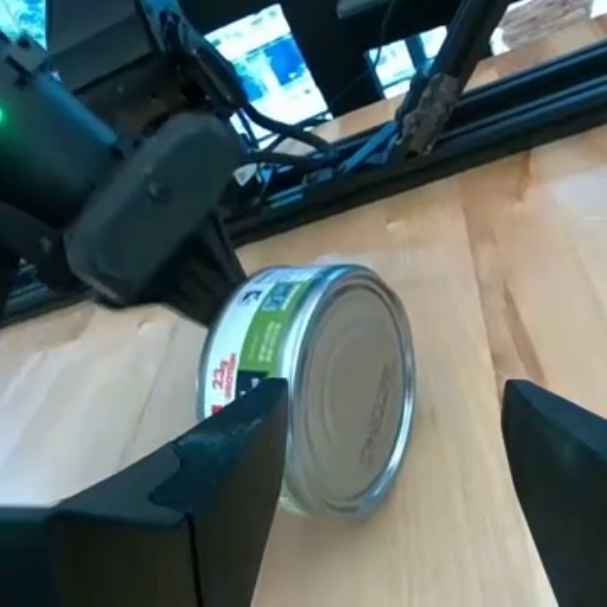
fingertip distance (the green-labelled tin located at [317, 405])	53 mm
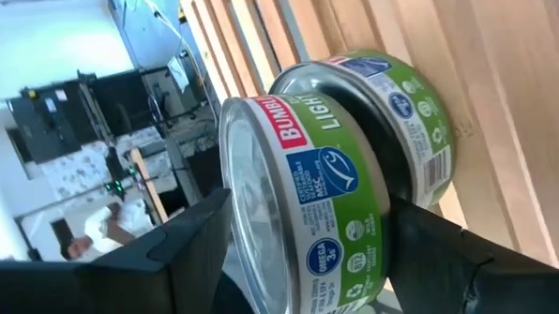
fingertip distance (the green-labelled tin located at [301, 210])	33 mm
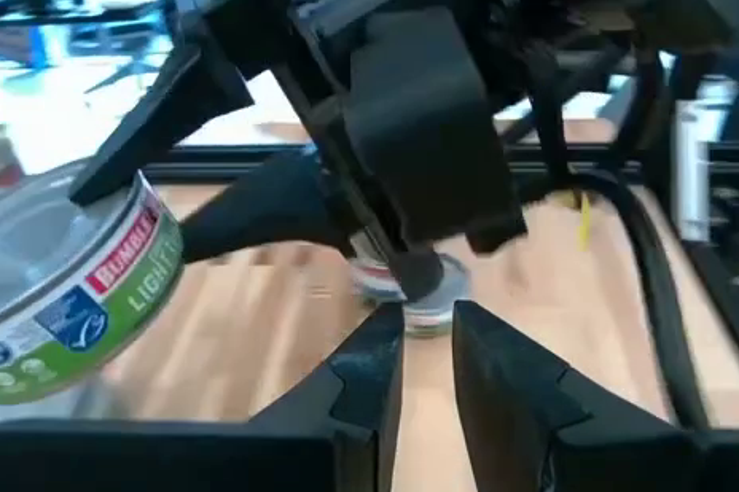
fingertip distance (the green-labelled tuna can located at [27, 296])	113 mm
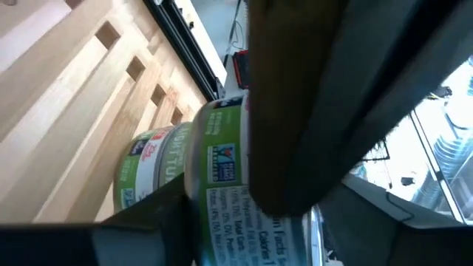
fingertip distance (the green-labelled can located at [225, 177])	41 mm
